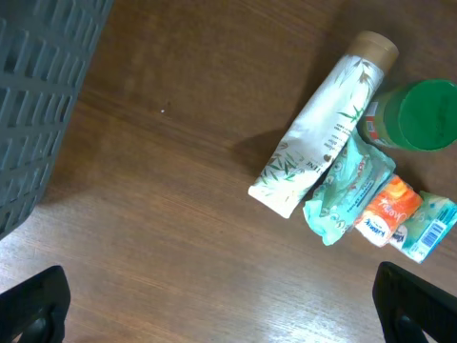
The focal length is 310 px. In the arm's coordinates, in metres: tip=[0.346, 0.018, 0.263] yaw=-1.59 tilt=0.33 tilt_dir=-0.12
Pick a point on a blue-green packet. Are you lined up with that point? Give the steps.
Blue-green packet: at (418, 236)
Where the gripper would land: (214, 171)
Error right in the picture ~ 0.222 m
Error up in the picture ~ -0.064 m
Picture right, in the arm's axes = (cos(yaw), sin(yaw)) = (cos(-1.59), sin(-1.59)) = (-0.019, -1.000)
Picture up, in the arm's axes = (-sin(yaw), cos(yaw)) = (1.000, -0.019)
Move = error right * picture right + error up * picture up = 0.222 * (-0.019, -1.000) + (-0.064) * (1.000, -0.019) = (-0.068, -0.221) m
Goal = tip + move = (0.346, 0.018) + (-0.068, -0.221) = (0.278, -0.203) m
Length of the move = sqrt((-0.068)**2 + (-0.221)**2) = 0.231 m
Lined up (within 0.02 m)? 0.231 >= 0.02, so no
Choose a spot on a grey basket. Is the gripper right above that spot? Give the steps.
Grey basket: at (6, 49)
Where the gripper would land: (214, 171)
Error right in the picture ~ -0.119 m
Error up in the picture ~ 0.091 m
Picture right, in the arm's axes = (cos(yaw), sin(yaw)) = (cos(-1.59), sin(-1.59)) = (-0.019, -1.000)
Picture up, in the arm's axes = (-sin(yaw), cos(yaw)) = (1.000, -0.019)
Move = error right * picture right + error up * picture up = -0.119 * (-0.019, -1.000) + 0.091 * (1.000, -0.019) = (0.093, 0.117) m
Goal = tip + move = (0.346, 0.018) + (0.093, 0.117) = (0.439, 0.135) m
Length of the move = sqrt(0.093**2 + 0.117**2) = 0.149 m
Lined up (within 0.02 m)? 0.149 >= 0.02, so no
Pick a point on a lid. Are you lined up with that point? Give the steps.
Lid: at (433, 109)
Where the gripper would land: (214, 171)
Error right in the picture ~ 0.199 m
Error up in the picture ~ 0.070 m
Picture right, in the arm's axes = (cos(yaw), sin(yaw)) = (cos(-1.59), sin(-1.59)) = (-0.019, -1.000)
Picture up, in the arm's axes = (-sin(yaw), cos(yaw)) = (1.000, -0.019)
Move = error right * picture right + error up * picture up = 0.199 * (-0.019, -1.000) + 0.070 * (1.000, -0.019) = (0.066, -0.200) m
Goal = tip + move = (0.346, 0.018) + (0.066, -0.200) = (0.412, -0.182) m
Length of the move = sqrt(0.066**2 + (-0.200)**2) = 0.211 m
Lined up (within 0.02 m)? 0.211 >= 0.02, so no
